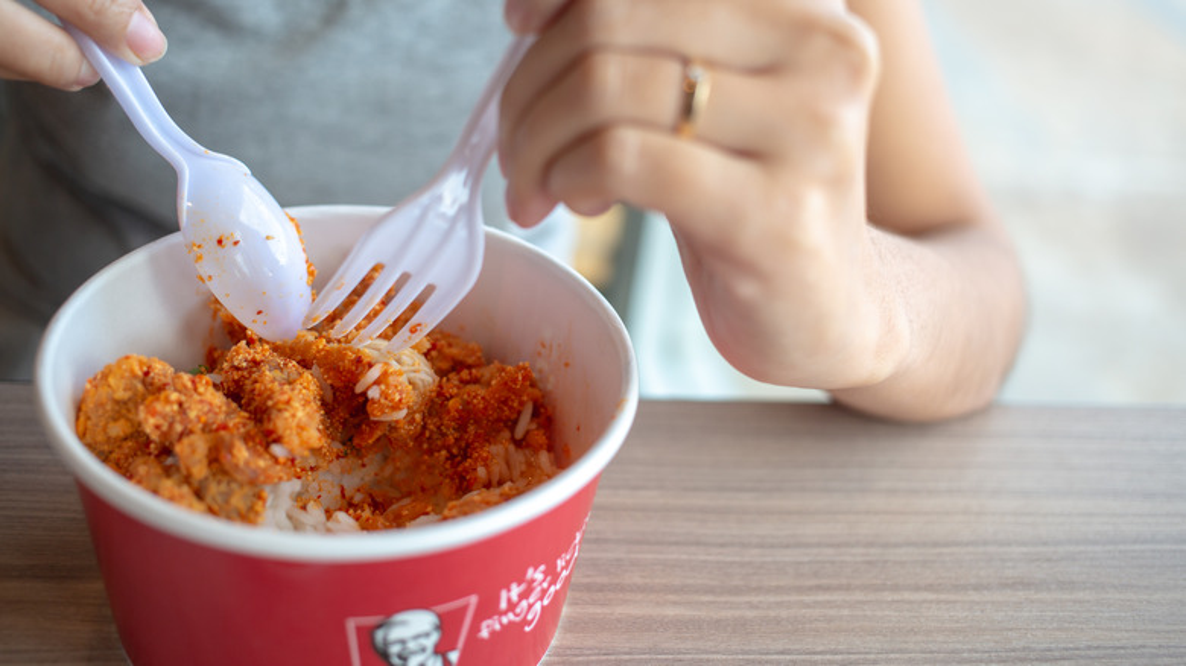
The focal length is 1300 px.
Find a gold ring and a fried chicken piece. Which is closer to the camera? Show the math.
Gold ring: pixel (694, 98), depth: about 30.1 cm
Fried chicken piece: pixel (120, 409), depth: about 33.2 cm
Depths: 30.1 < 33.2
Closer: gold ring
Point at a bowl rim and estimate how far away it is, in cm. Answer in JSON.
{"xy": [330, 543], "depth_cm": 28.5}
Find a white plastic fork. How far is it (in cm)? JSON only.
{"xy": [424, 237], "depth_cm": 35.9}
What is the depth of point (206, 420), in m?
0.331
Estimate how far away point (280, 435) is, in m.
0.335
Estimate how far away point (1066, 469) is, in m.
0.459
